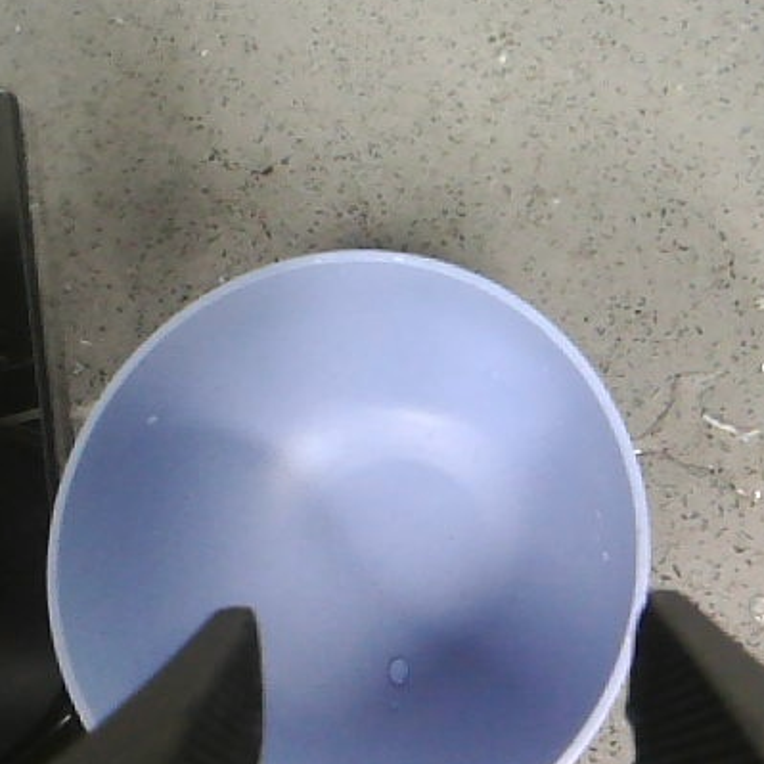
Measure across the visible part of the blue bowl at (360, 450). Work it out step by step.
True span ≈ 15.8 cm
Opposite edges: (131, 360), (581, 753)
Apparent span = √((581 - 131)² + (753 - 360)²) = 597 px
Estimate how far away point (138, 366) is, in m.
0.26
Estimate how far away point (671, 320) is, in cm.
30.6
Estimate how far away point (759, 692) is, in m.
0.09
